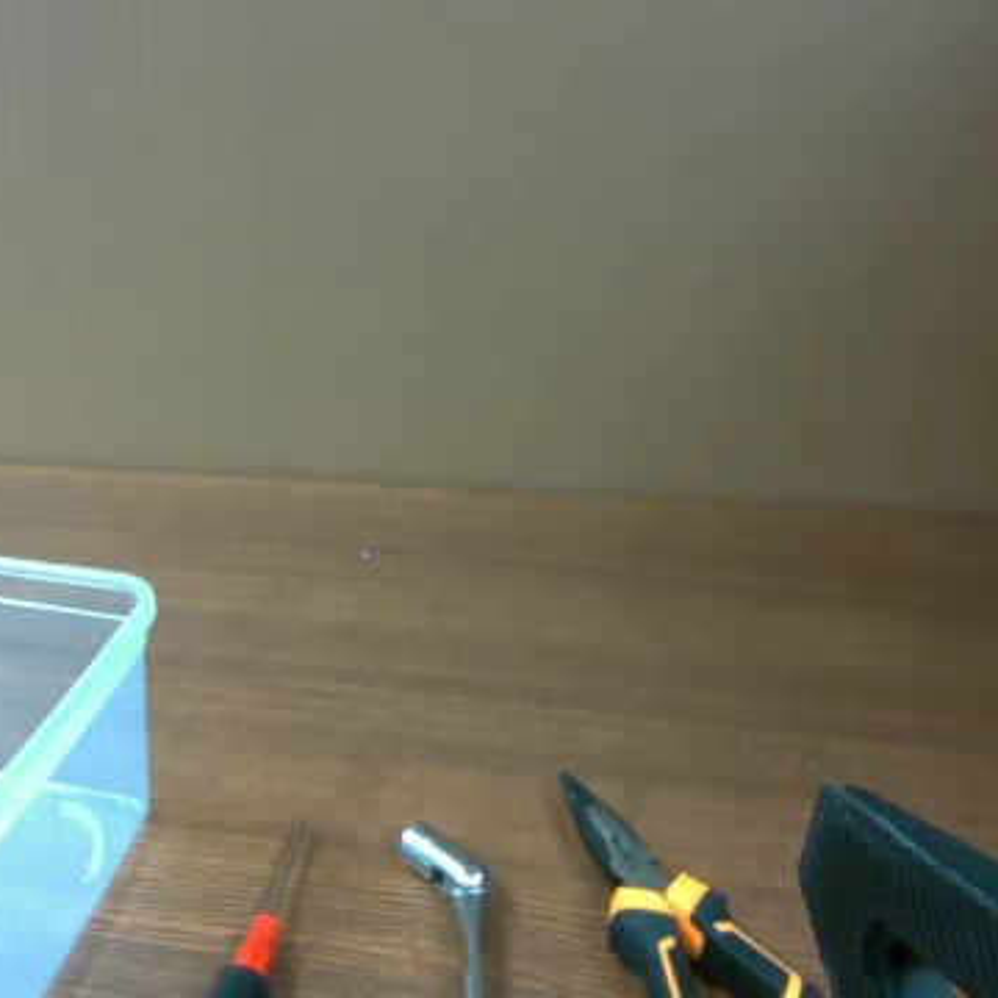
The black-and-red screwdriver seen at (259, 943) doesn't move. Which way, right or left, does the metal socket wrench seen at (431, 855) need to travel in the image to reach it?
left
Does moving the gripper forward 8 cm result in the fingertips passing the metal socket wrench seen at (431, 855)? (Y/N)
N
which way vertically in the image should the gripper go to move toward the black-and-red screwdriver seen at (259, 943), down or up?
down
